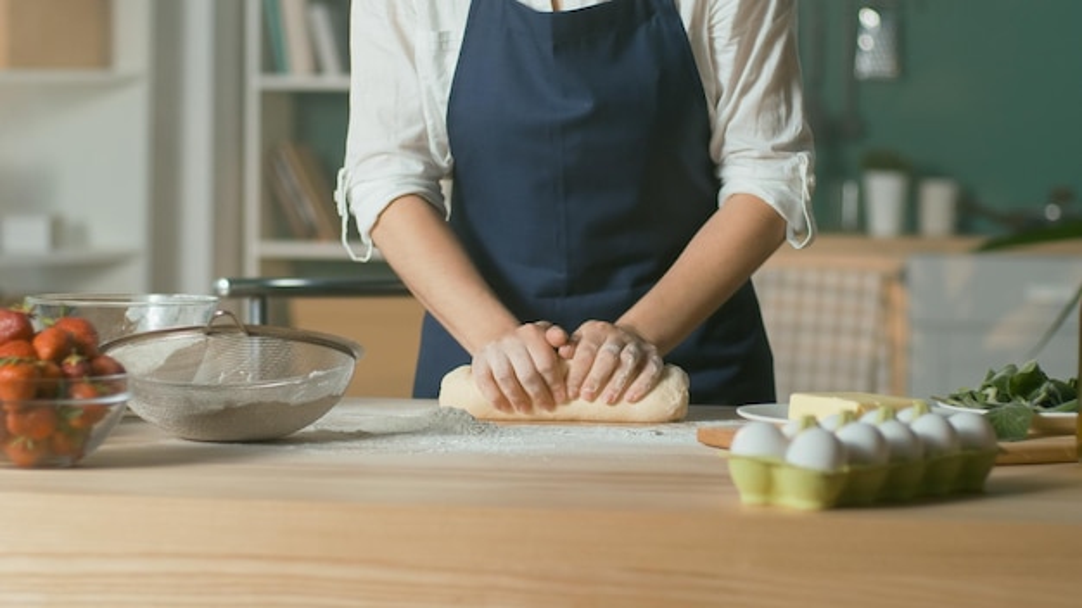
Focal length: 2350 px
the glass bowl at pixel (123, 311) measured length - 0.2m
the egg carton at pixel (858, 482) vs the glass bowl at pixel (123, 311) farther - The glass bowl
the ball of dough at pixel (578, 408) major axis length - 0.3m
